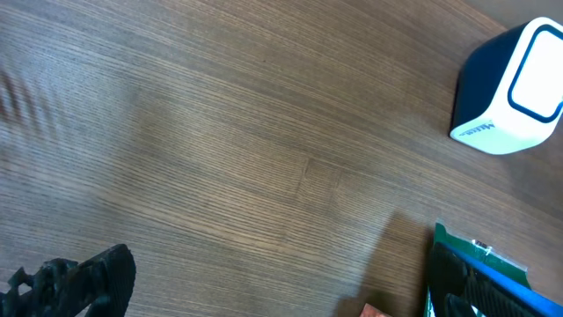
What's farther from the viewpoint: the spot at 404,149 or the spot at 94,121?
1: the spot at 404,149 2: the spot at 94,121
1: the spot at 404,149
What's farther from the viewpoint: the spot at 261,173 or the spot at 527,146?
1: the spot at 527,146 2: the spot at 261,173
1: the spot at 527,146
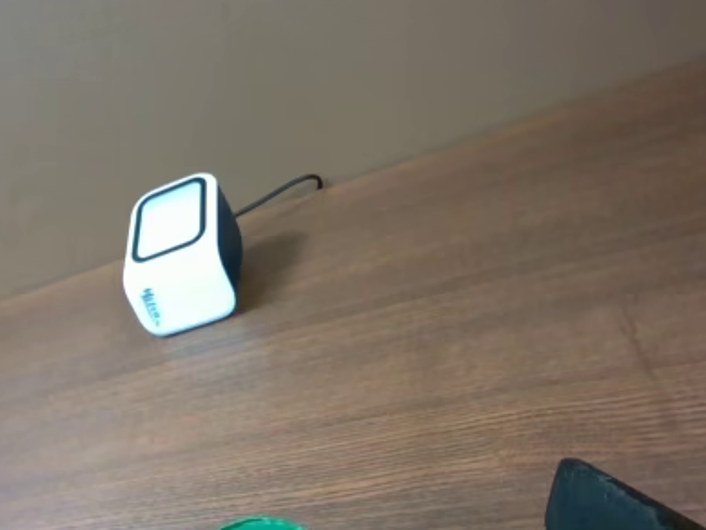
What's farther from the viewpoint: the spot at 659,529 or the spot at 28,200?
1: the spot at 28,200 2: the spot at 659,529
1: the spot at 28,200
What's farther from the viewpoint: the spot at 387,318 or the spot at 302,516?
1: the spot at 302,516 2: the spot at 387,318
2: the spot at 387,318
